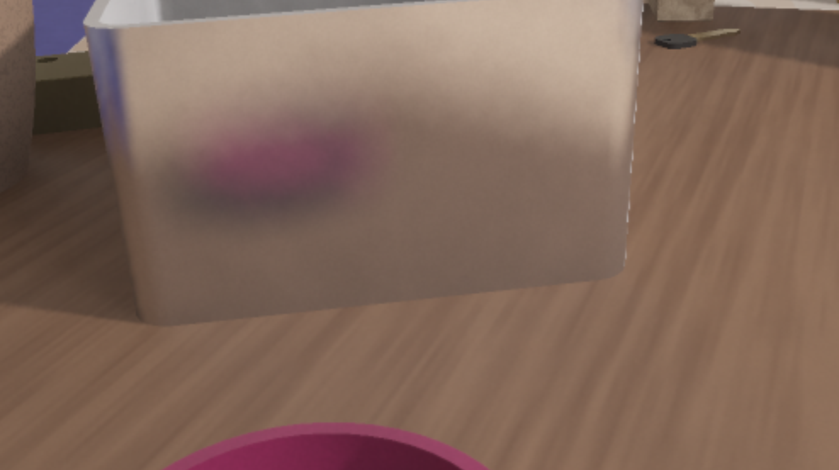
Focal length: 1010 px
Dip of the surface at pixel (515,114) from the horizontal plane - 90 deg
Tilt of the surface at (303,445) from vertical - 1 deg
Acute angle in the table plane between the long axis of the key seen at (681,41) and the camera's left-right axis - 24 deg
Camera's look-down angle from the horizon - 24 deg
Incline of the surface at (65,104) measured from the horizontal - 90 deg
